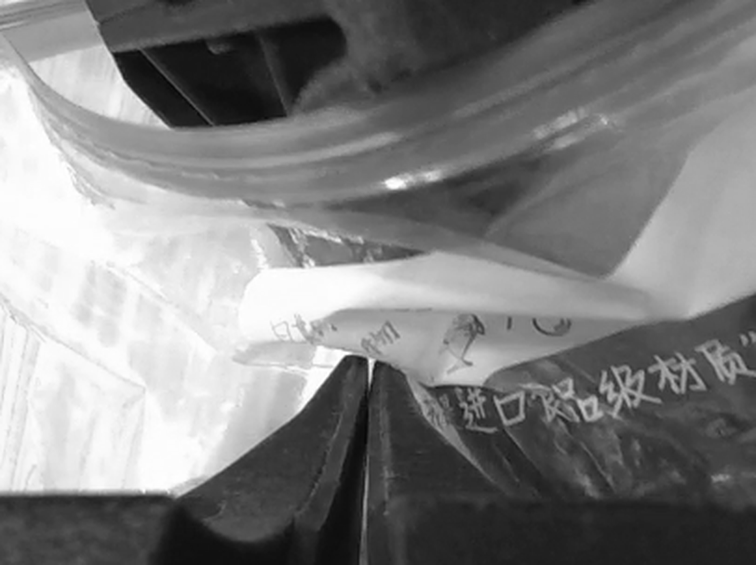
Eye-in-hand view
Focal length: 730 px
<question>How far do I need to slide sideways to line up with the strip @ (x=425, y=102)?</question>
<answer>0.9 cm to the right</answer>
